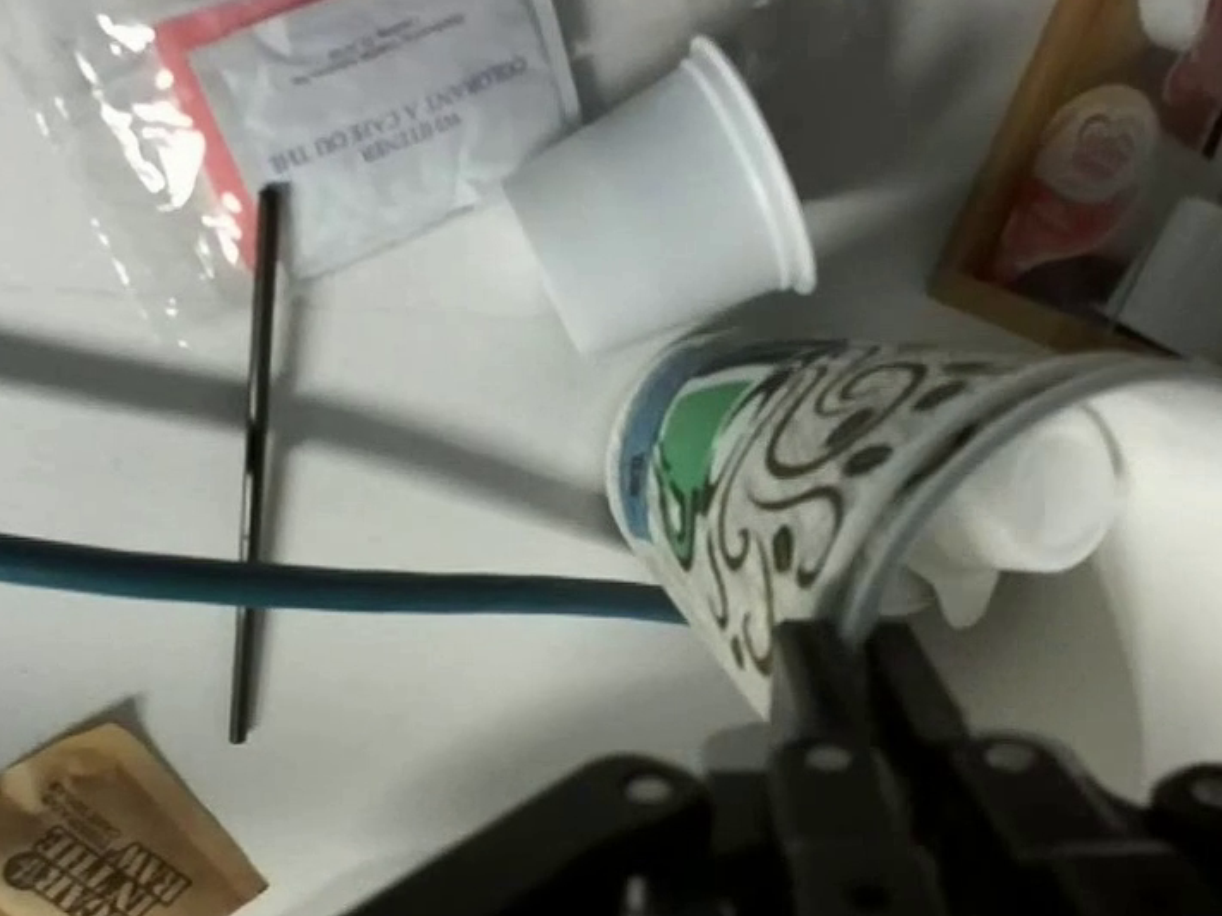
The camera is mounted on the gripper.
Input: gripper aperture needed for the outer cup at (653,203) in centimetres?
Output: 4.4
